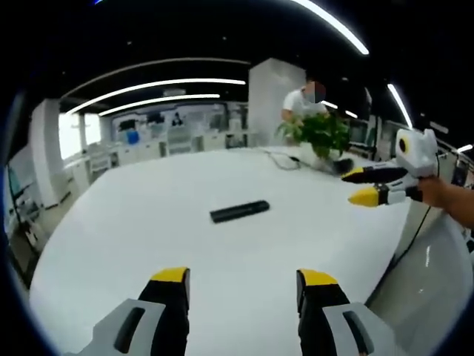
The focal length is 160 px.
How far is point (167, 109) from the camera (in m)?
3.410
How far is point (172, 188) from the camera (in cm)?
50.5
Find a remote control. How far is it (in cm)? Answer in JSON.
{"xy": [239, 211], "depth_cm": 36.9}
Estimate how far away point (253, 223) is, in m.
0.347
